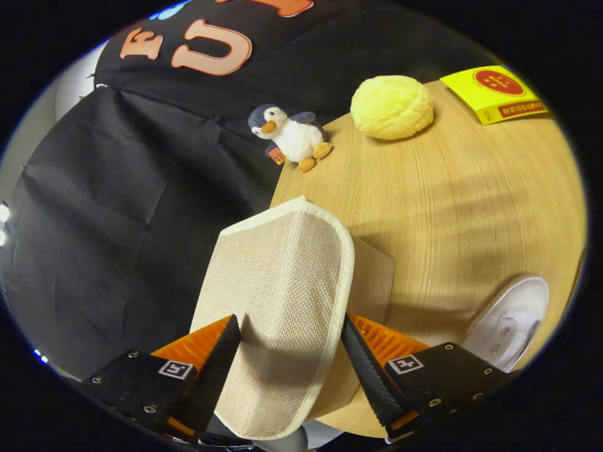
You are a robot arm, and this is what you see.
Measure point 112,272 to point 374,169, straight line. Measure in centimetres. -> 95.6cm
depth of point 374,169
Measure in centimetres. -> 35.1cm
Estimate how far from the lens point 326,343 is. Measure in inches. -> 4.4in
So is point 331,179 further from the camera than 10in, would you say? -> yes
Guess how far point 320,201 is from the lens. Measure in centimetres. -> 43.3cm
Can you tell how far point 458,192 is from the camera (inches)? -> 8.4in
